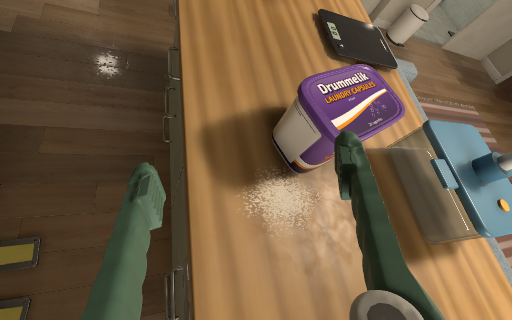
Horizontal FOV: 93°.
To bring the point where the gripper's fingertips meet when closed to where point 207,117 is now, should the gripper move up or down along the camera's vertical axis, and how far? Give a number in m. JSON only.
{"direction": "up", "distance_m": 0.071}

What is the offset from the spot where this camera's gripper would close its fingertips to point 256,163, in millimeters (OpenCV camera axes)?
(8, 1, 195)

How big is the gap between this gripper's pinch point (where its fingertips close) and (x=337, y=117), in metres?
0.179

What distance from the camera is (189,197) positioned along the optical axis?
0.311 meters

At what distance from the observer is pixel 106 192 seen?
109.2 cm

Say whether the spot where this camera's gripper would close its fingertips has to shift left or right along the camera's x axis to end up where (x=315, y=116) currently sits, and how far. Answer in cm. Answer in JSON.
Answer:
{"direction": "right", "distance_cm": 7.9}

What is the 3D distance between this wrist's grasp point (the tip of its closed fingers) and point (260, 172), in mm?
192

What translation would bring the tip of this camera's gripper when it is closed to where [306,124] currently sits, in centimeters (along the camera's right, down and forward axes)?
(7.4, -5.2, 14.4)

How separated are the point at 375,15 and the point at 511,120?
2.367 metres

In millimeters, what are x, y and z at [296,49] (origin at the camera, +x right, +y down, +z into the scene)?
(91, -249, 546)

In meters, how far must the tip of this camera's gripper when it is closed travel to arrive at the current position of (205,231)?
0.159

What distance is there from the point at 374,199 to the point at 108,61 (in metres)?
1.674

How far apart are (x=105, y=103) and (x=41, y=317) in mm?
950

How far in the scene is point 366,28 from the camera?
2.254 ft

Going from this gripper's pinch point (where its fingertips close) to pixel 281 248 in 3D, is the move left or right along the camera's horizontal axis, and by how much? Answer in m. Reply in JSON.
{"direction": "right", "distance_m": 0.041}

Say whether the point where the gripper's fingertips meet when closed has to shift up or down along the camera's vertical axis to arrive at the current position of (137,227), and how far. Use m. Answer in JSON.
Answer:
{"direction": "down", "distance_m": 0.029}

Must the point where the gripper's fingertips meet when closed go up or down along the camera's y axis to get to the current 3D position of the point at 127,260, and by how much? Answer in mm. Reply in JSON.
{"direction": "down", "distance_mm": 37}

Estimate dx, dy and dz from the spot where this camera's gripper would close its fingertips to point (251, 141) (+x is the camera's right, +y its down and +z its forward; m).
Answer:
(0.000, -0.034, 0.210)

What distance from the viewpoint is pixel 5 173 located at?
0.988 m

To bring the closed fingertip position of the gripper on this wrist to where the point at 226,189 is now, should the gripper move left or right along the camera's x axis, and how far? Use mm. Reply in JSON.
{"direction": "left", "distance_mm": 34}
